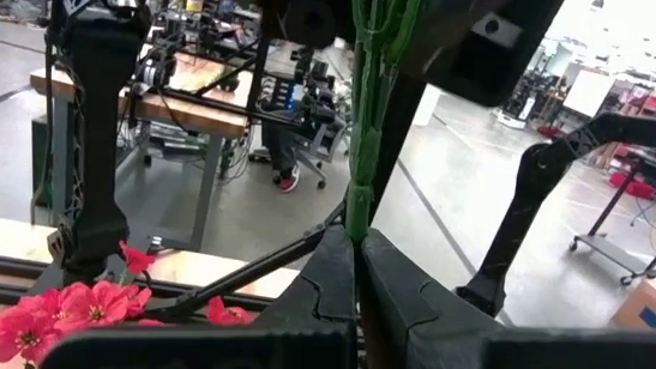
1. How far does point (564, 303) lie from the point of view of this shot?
~2.65 meters
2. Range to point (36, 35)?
~4.39 meters
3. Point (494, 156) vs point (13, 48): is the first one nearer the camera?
No
